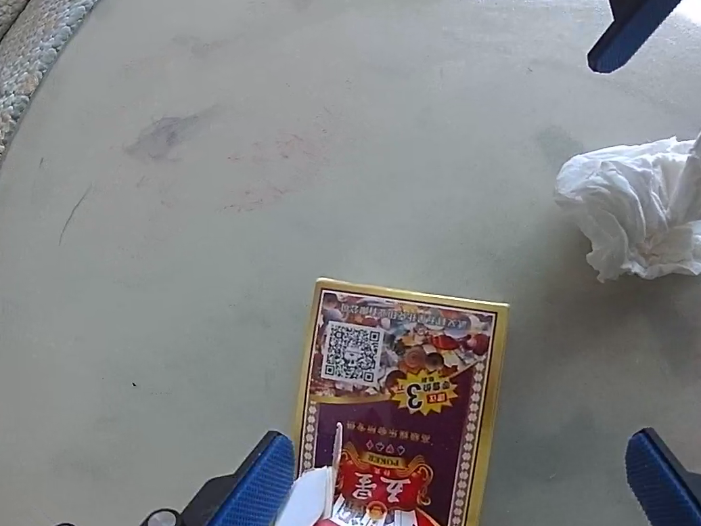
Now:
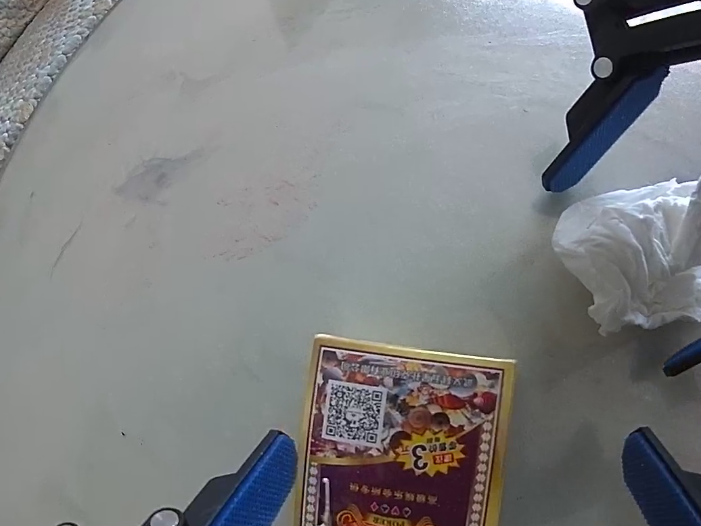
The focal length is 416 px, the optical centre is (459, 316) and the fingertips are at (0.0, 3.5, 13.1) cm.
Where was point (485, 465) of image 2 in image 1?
[477, 405]
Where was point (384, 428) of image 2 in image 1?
[381, 368]
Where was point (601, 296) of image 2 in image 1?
[598, 243]
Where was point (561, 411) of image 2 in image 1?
[556, 356]
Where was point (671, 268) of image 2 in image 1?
[668, 221]
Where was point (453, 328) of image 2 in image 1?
[453, 274]
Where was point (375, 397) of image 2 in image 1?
[372, 337]
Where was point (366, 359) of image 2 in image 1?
[365, 300]
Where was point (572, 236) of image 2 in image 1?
[571, 185]
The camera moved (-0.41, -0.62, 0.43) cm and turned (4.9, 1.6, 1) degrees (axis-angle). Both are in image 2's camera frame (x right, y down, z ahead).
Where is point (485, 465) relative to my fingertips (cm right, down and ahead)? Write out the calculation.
Same point in image 1: (477, 405)
Lens distortion: too large to triangulate
Estimated depth: about 10.9 cm
Right of the camera: about 0.7 cm
Down from the camera: about 4.1 cm
Offset = (right, down, depth) - fingertips = (0.7, 4.1, 10.9) - (0.0, 3.5, 13.1) = (0.7, 0.6, -2.2) cm
Between the fingers? yes
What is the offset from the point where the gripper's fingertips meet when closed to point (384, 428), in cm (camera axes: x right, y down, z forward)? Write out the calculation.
Same point in image 1: (381, 368)
Lens distortion: too large to triangulate
Estimated depth: about 11.1 cm
Right of the camera = (x - centre x) * depth / focal length = (384 - 459) * 11.1 / 416 = -2.0 cm
Down from the camera = (y - centre y) * depth / focal length = (428 - 316) * 11.1 / 416 = 3.0 cm
Offset = (right, down, depth) - fingertips = (-2.0, 3.0, 11.1) - (0.0, 3.5, 13.1) = (-2.0, -0.5, -2.0) cm
Between the fingers? maybe
